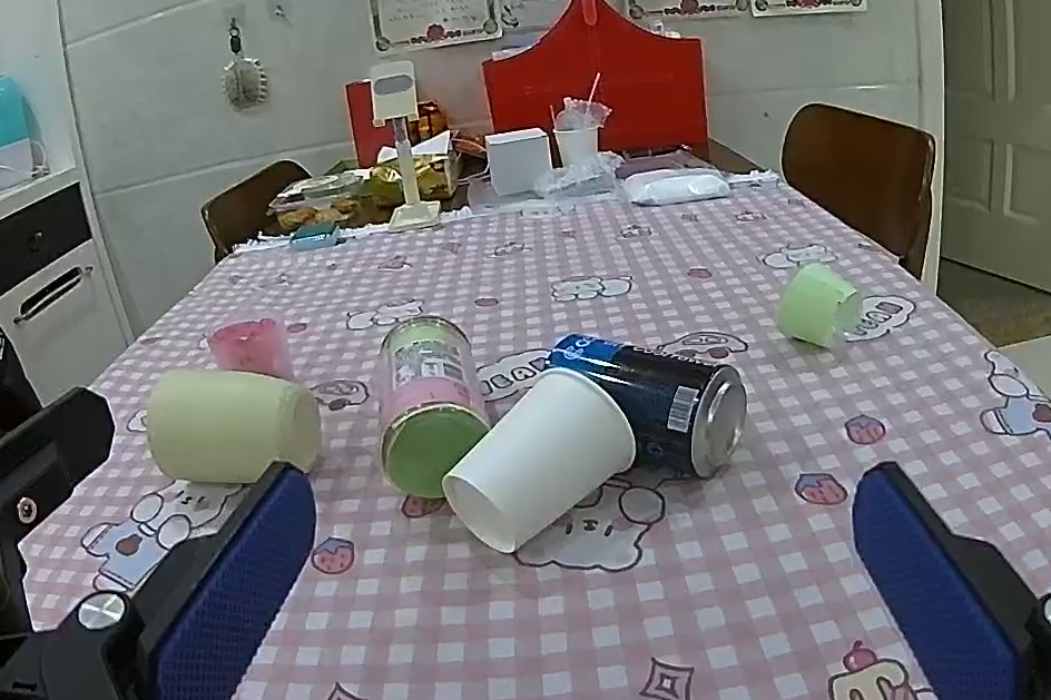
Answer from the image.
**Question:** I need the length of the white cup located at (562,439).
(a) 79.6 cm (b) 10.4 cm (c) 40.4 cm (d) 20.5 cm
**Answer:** b

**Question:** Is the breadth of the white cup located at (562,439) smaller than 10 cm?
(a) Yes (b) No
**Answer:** a

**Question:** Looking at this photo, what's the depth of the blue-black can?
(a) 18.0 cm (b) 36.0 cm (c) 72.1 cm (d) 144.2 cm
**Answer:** b

